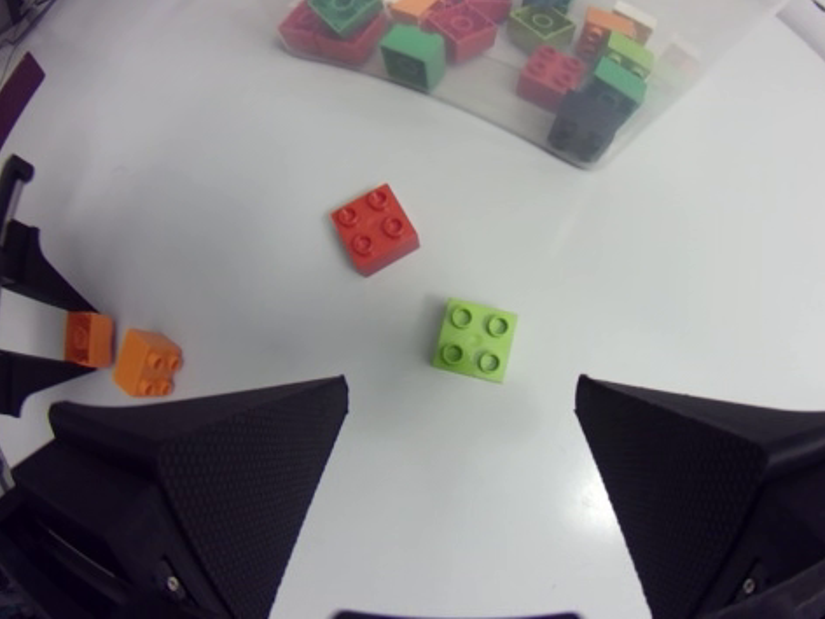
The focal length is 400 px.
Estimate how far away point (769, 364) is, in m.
0.195
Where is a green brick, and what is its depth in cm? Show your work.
Location: (478, 340)
Endpoints: (466, 374), (483, 304)
Size in pixels = √((483 − 466)² + (374 − 304)²) = 72 px
True size ≈ 3.1 cm
Depth = focal length × true size ÷ size in pixels = 400 × 3.1 ÷ 72 = 17.2 cm
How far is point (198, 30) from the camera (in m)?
0.230
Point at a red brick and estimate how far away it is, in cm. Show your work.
Location: (376, 226)
Endpoints: (342, 248), (405, 212)
Size in pixels = √((405 − 342)² + (248 − 212)²) = 73 px
True size ≈ 3.3 cm
Depth = focal length × true size ÷ size in pixels = 400 × 3.3 ÷ 73 = 18.1 cm
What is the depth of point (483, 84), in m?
0.182
